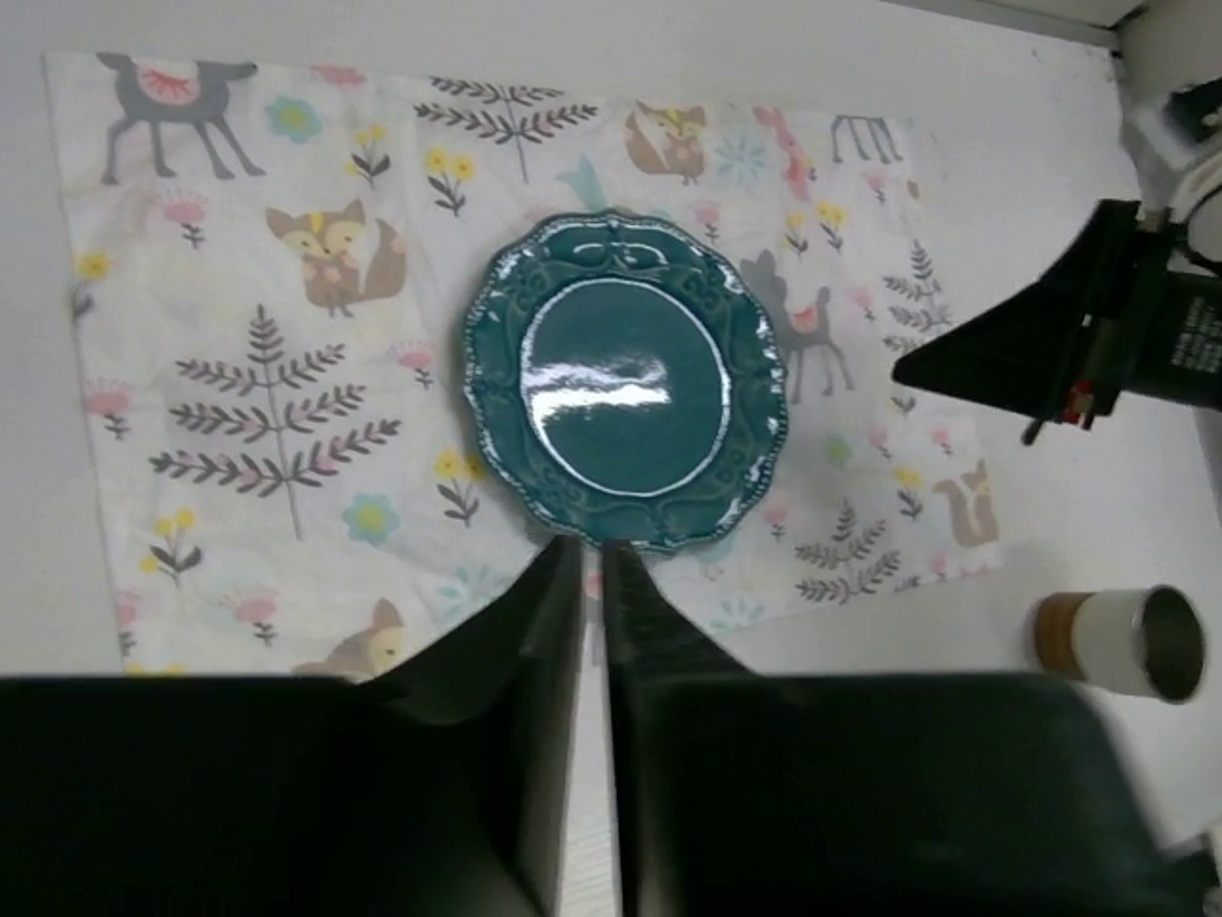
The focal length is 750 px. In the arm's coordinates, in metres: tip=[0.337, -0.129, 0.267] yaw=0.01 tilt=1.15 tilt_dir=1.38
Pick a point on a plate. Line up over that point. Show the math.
Plate: pixel (625, 383)
Spot straight below the gripper: (409, 601)
Offset right in the image ≈ 0.116 m
Offset up in the image ≈ 0.127 m
Image right, in the arm's axes = (cos(yaw), sin(yaw)) = (cos(0.01), sin(0.01)) = (1.000, 0.010)
Image up, in the arm's axes = (-sin(yaw), cos(yaw)) = (-0.010, 1.000)
Move = offset right × image right + offset up × image up = 0.116 × (1.000, 0.010) + 0.127 × (-0.010, 1.000) = (0.115, 0.128) m
Target = tip + move = (0.337, -0.129) + (0.115, 0.128) = (0.452, -0.001) m
Distance to move = √(0.115² + 0.128²) = 0.172 m
Already lined up (within 0.02 m)? 0.172 ≥ 0.02, so no
